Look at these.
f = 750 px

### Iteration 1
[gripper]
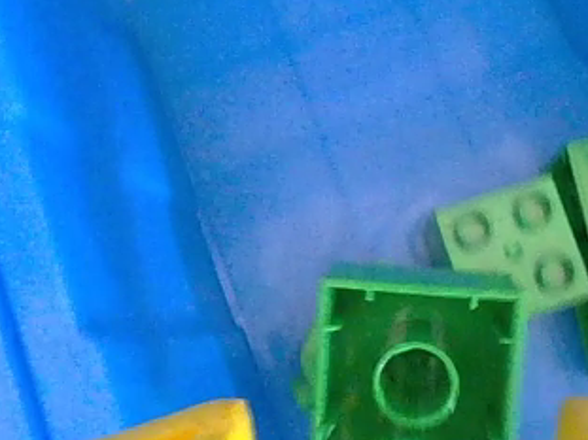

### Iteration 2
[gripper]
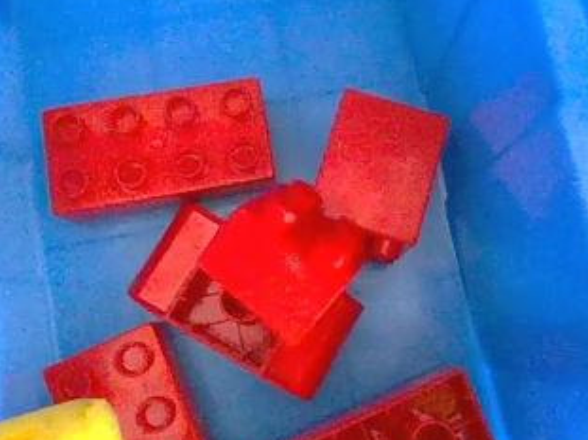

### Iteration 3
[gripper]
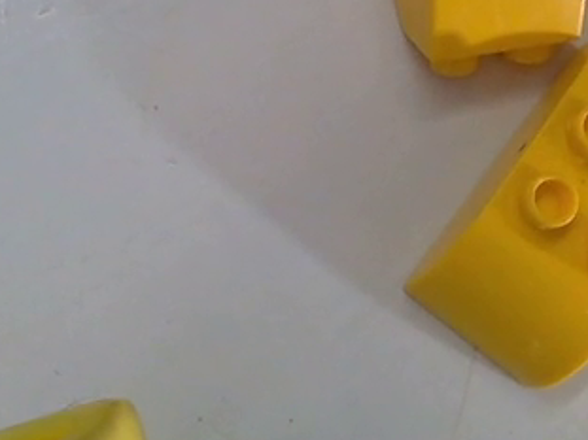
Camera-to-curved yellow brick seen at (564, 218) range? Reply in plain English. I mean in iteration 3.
The range from the camera to the curved yellow brick seen at (564, 218) is 121 millimeters.
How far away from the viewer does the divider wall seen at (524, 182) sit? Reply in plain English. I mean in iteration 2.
The distance between the lens and the divider wall seen at (524, 182) is 157 millimeters.
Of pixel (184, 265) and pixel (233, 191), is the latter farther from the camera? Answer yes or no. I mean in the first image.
yes
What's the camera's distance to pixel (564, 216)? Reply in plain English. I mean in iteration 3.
The camera sees pixel (564, 216) at a depth of 121 millimeters.
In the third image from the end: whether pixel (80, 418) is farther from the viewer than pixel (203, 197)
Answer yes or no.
no
